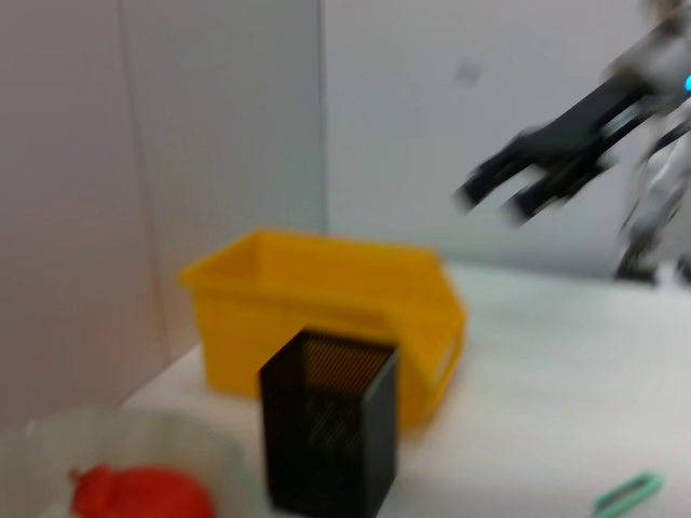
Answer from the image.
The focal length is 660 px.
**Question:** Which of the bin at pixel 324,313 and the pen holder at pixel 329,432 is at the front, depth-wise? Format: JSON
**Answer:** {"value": "pen holder"}

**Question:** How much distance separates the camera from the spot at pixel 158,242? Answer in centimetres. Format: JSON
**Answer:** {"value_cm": 58.9}

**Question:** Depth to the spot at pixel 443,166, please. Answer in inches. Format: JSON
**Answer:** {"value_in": 35.5}

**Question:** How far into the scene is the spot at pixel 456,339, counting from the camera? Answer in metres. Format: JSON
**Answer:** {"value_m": 0.569}

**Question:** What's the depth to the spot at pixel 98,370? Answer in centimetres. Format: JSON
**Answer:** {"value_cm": 53.9}

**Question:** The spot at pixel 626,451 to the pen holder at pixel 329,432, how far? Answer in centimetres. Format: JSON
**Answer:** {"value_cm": 24.5}

